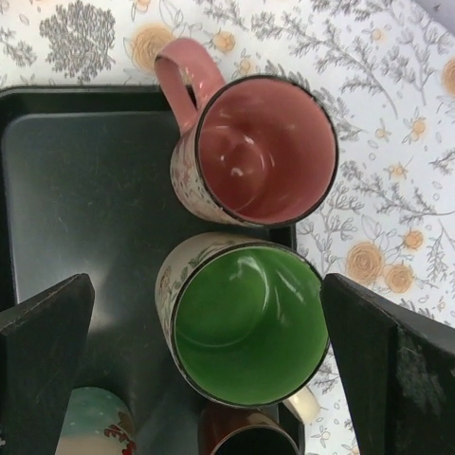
For the gripper to line itself up with the mug at (256, 151), does it need to move left or right?
=> Right
Relative to the mug at (256, 151), which way is the black tray at (82, 213) in the photo: right or left?
=> Left
Does a forward translation of 46 cm carry the gripper's fingertips past the point level with the mug at (256, 151)?
=> Yes
